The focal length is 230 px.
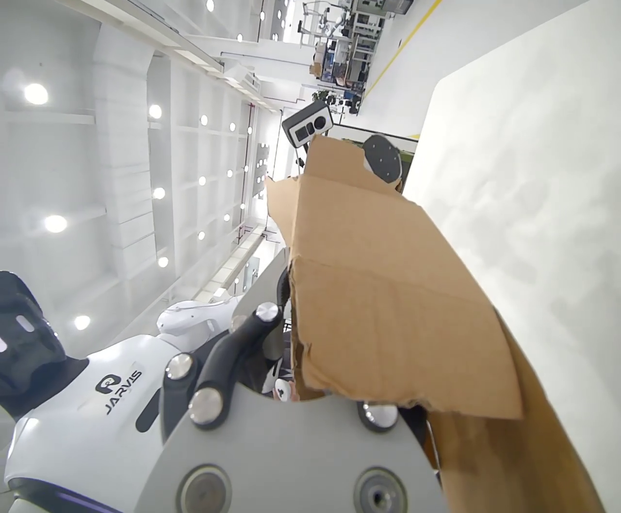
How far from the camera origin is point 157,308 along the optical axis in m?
5.285

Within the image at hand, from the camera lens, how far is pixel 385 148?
25.4 cm

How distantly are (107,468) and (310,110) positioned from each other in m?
0.554

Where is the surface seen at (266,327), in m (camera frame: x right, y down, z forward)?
(-0.011, 0.028, 0.079)

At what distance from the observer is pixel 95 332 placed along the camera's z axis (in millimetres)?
4068

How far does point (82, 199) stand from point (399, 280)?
511.2 centimetres

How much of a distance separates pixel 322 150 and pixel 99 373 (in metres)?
0.478

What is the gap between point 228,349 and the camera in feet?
0.231

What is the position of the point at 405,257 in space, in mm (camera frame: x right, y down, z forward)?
(44, 5, 94)

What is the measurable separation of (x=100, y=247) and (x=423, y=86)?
5.415 m

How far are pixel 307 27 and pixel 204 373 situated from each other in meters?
6.915

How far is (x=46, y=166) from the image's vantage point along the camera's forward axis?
3.102m

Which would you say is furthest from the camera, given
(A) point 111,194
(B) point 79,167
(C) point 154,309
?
(C) point 154,309

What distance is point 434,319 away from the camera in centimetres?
7.4

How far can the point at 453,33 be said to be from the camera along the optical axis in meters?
1.678

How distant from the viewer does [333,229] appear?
0.096m

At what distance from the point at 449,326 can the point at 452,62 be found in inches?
95.34

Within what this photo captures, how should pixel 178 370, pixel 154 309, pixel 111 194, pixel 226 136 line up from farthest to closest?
pixel 226 136 → pixel 154 309 → pixel 111 194 → pixel 178 370

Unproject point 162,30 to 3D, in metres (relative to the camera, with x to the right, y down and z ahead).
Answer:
(-2.177, -3.448, 3.485)

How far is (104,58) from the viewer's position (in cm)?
325.7

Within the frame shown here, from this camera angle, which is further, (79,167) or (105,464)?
(79,167)

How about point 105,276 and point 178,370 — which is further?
point 105,276

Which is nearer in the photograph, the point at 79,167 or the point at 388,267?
the point at 388,267
